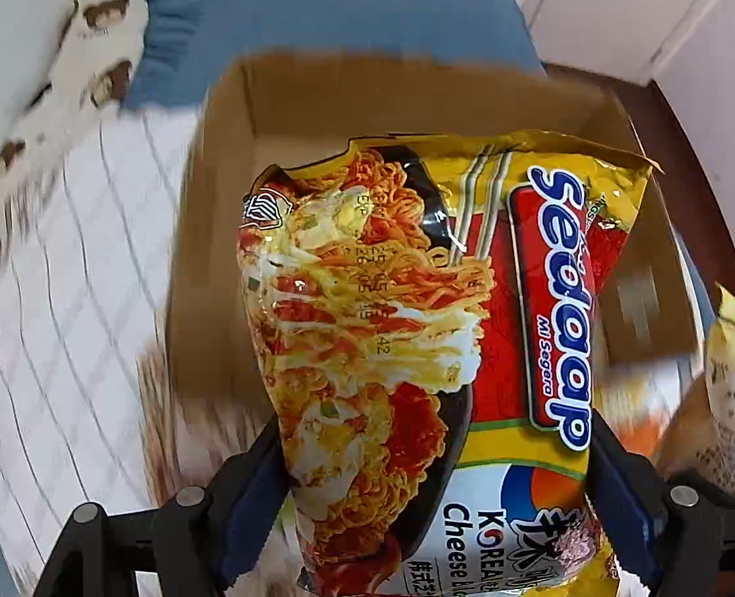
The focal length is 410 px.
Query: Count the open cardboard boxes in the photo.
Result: There is one open cardboard box.
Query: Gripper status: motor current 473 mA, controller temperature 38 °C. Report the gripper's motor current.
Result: The gripper's motor current is 473 mA.
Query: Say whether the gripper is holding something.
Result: Yes, it is.
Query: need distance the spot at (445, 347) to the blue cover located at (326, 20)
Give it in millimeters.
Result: roughly 1071 millimetres
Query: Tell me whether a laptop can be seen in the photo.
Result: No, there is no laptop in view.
